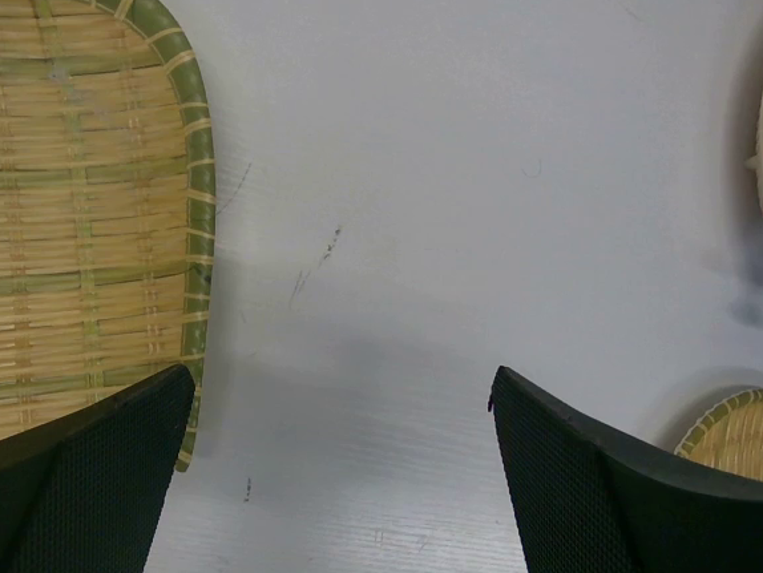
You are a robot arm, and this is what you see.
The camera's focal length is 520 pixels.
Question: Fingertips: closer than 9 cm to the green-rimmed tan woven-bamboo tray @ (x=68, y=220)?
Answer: No

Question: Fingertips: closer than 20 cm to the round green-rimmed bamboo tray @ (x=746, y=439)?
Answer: No

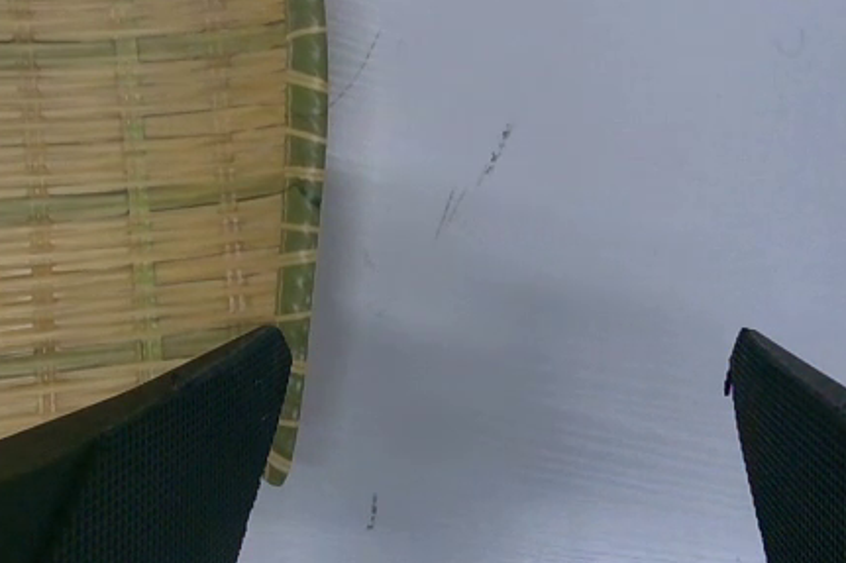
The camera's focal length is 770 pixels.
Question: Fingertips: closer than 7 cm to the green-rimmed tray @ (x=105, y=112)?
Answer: No

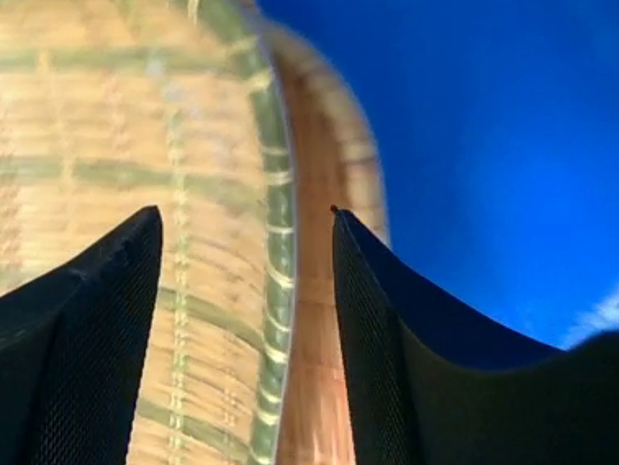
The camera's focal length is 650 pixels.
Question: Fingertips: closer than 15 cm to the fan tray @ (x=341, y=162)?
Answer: Yes

